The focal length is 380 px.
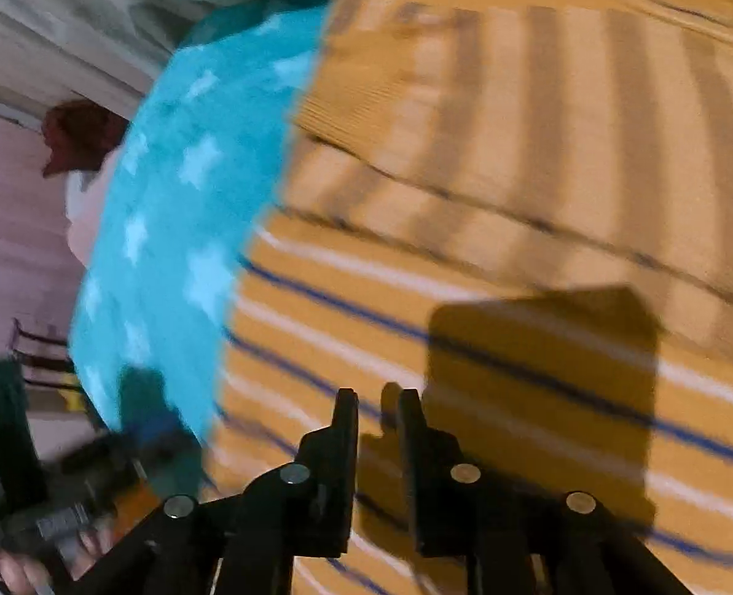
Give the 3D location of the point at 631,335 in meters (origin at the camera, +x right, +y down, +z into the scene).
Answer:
(0.107, 0.015, 0.126)

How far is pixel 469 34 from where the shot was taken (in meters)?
0.182

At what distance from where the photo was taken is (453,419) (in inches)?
6.20

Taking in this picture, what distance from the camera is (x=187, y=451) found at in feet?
0.814

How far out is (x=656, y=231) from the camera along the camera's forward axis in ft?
0.405

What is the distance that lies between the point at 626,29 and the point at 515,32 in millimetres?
70

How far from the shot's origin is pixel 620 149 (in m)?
0.135

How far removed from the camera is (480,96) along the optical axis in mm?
173

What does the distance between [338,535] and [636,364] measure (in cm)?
13.0

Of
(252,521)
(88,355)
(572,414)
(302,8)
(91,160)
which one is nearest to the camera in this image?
(252,521)

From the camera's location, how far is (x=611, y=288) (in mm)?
132

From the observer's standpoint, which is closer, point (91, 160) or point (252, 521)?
point (252, 521)

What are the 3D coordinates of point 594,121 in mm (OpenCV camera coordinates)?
(108, -84, 142)

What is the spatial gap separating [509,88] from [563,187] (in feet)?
0.210

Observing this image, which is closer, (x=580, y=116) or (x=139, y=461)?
(x=580, y=116)

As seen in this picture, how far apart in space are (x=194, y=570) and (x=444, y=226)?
162 millimetres

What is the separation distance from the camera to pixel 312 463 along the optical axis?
0.282ft

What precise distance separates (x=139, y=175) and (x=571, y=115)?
16.87 inches

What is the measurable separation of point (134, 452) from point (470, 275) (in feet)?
0.733

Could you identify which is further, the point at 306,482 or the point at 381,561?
the point at 381,561

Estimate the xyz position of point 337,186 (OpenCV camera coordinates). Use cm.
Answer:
(-1.6, -5.9, 19.5)

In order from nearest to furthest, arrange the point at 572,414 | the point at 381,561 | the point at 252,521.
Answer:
the point at 252,521, the point at 572,414, the point at 381,561

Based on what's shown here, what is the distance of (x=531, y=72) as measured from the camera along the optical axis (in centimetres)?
16.0
